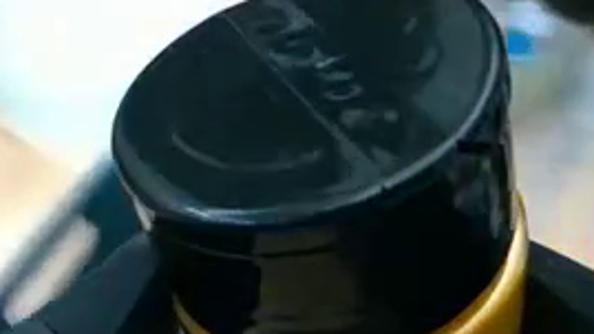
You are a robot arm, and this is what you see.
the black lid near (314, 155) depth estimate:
0.072m
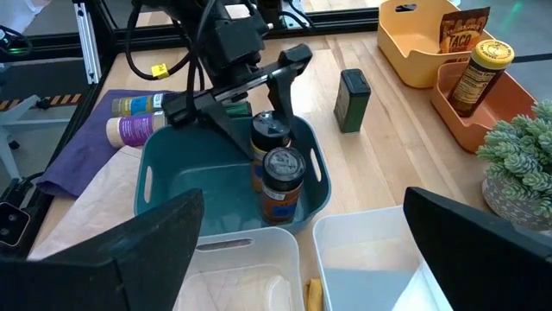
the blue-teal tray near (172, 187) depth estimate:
0.380m
